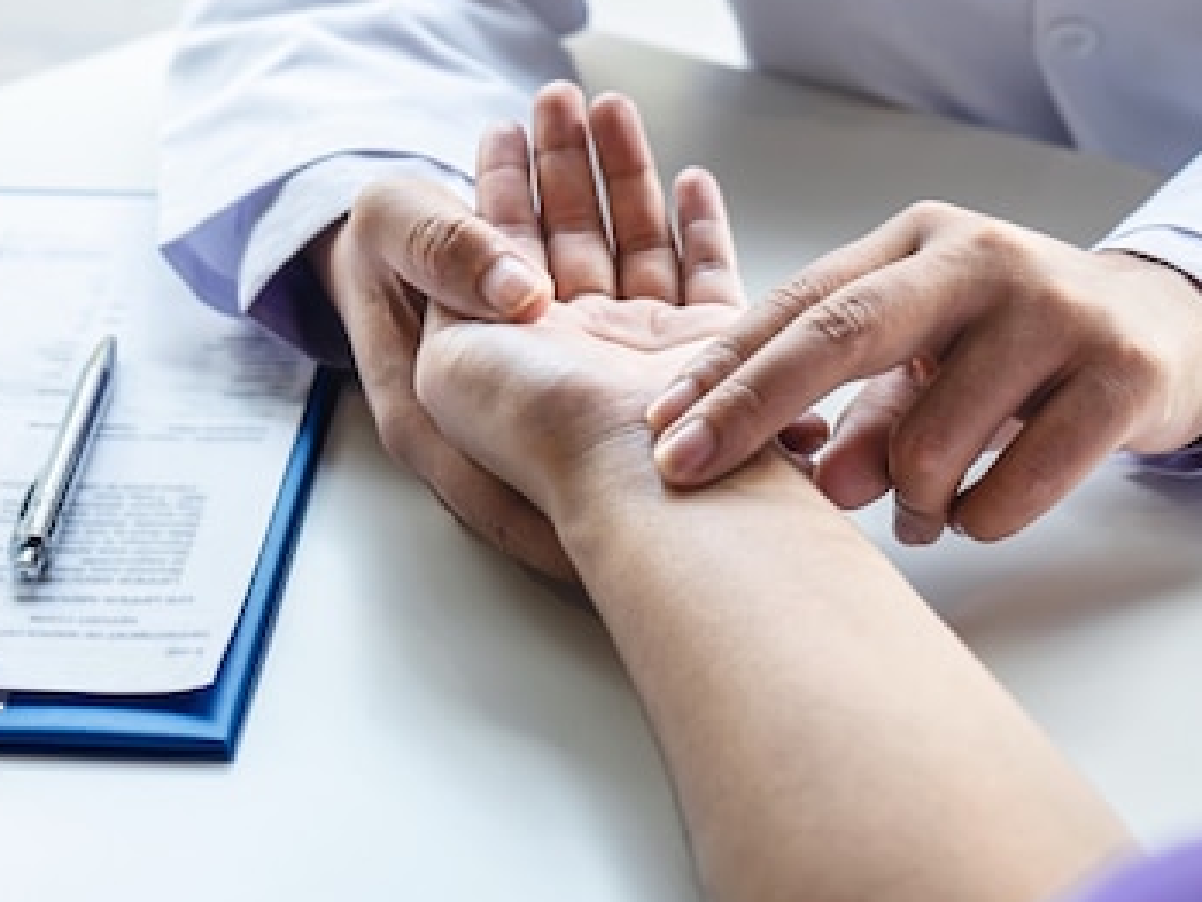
| estimated depth of the ballpoint pen | 4.8 ft. |
